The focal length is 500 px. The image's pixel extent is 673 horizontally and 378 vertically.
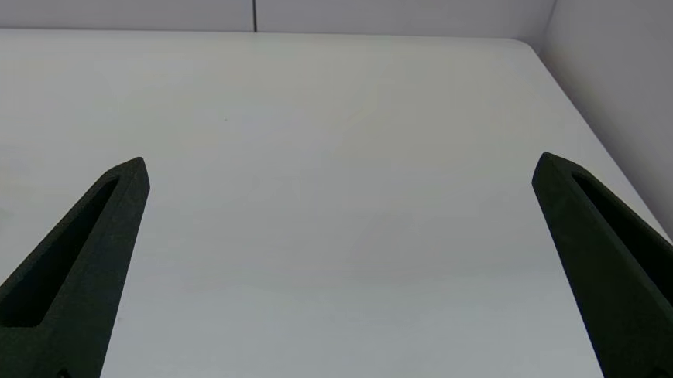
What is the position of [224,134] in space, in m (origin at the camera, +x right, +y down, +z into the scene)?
(-0.114, -0.055, 0.494)

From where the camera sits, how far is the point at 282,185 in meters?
0.44

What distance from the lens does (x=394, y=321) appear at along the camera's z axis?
335 mm

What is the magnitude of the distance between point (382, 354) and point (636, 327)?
0.24 m

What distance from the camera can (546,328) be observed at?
0.34 metres

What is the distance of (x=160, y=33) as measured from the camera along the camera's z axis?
66.7 cm

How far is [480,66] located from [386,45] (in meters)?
0.12

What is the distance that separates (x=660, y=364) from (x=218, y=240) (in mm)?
334

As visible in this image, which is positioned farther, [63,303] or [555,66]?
[555,66]

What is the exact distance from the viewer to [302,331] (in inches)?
12.78

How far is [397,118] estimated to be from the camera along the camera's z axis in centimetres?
52.7

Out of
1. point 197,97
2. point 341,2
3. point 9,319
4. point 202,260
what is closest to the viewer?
point 9,319

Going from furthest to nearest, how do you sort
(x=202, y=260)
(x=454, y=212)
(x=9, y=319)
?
(x=454, y=212)
(x=202, y=260)
(x=9, y=319)

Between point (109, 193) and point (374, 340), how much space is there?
0.25m

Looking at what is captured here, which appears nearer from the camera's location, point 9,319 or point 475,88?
point 9,319

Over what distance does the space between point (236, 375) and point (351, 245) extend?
133 mm

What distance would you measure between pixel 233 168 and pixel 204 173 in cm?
2.6

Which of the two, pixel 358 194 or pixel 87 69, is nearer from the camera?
pixel 358 194

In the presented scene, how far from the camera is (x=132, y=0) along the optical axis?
630 millimetres

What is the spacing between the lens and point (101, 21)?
0.65 metres

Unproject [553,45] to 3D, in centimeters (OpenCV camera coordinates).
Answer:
(27.5, -18.4, 66.6)

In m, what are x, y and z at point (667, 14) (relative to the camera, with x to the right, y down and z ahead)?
(0.292, -0.156, 0.469)

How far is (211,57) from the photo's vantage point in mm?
616
